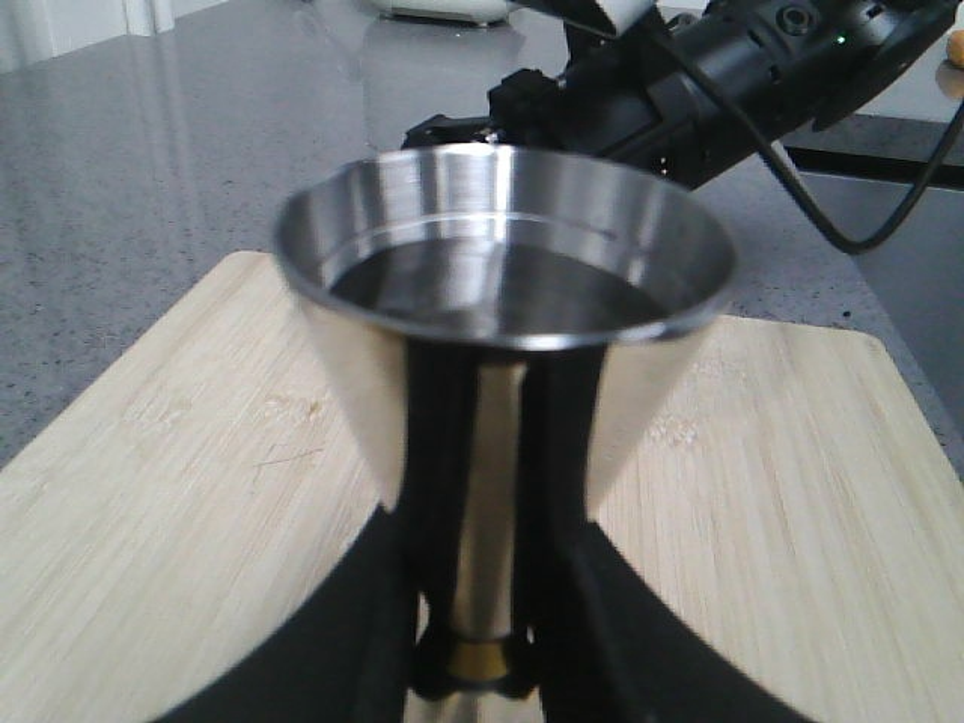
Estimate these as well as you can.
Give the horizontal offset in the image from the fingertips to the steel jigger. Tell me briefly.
0.4 cm to the right.
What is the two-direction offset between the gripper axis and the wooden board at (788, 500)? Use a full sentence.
The gripper should go 9.3 cm to the right and 5.3 cm down.
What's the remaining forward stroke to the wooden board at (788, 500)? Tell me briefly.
That'd be 9.2 cm.
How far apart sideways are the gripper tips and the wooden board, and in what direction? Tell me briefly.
9.3 cm to the right, approximately.
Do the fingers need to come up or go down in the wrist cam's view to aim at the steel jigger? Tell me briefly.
Up in the wrist-cam view.
